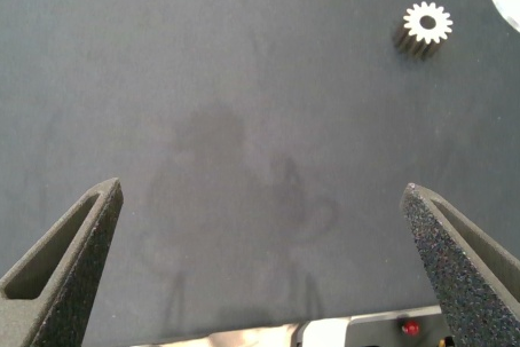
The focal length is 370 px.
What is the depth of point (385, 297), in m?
0.299
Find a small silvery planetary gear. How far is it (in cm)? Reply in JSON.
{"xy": [423, 31], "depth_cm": 32.2}
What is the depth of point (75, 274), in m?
0.086
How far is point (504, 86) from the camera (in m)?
0.338
